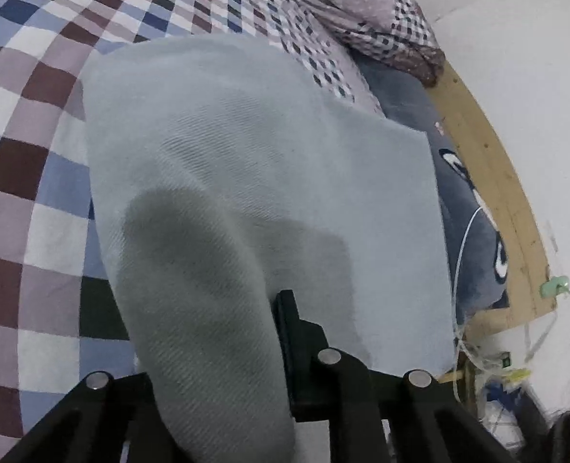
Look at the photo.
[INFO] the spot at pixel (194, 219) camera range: 9.1 centimetres
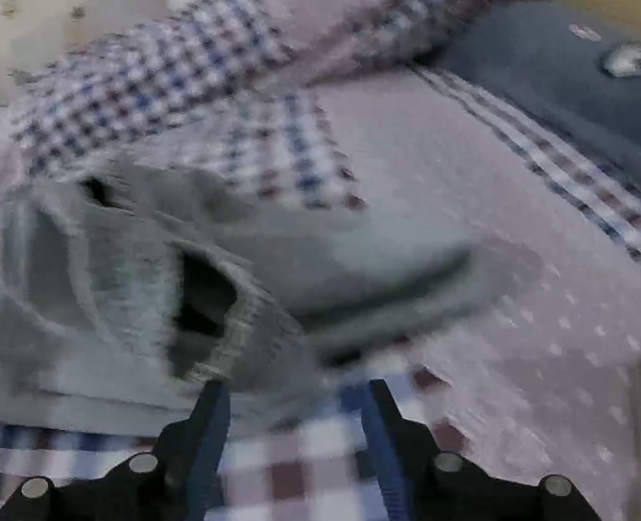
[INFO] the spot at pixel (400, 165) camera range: 47.2 centimetres
